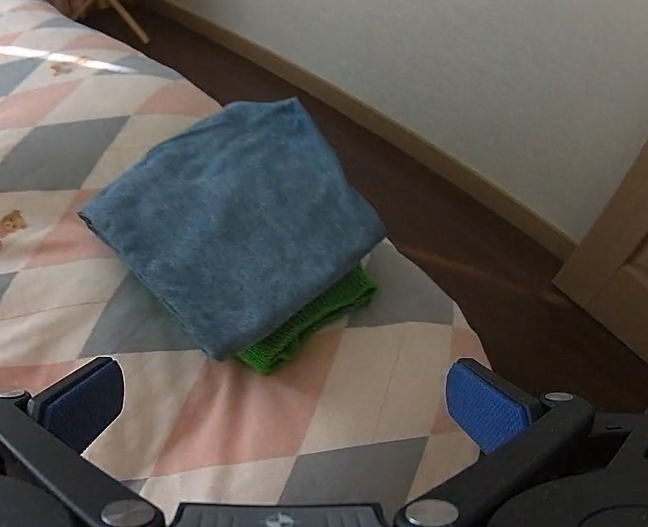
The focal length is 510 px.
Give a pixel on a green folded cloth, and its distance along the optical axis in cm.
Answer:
(328, 315), 50.0 cm

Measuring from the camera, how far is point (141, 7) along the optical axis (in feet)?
6.624

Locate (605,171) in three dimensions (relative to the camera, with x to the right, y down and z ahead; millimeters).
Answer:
(667, -212, 1090)

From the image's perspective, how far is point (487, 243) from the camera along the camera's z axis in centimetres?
136.4

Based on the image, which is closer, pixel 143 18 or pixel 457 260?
pixel 457 260

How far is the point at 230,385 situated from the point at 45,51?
68.3cm

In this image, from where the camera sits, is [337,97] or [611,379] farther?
[337,97]

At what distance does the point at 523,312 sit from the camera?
1239mm

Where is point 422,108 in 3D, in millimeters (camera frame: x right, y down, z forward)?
(278, -433, 1399)

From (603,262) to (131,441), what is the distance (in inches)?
42.76

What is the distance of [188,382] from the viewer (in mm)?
453

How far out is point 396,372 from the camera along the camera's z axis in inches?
18.96

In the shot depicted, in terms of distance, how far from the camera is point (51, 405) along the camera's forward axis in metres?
0.095

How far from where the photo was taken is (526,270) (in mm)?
1319

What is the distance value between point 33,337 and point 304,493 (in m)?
0.301

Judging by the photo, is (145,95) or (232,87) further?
(232,87)

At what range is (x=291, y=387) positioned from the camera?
0.461 metres

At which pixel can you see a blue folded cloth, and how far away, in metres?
(238, 222), 0.468 metres

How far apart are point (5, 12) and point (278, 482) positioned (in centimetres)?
105.9
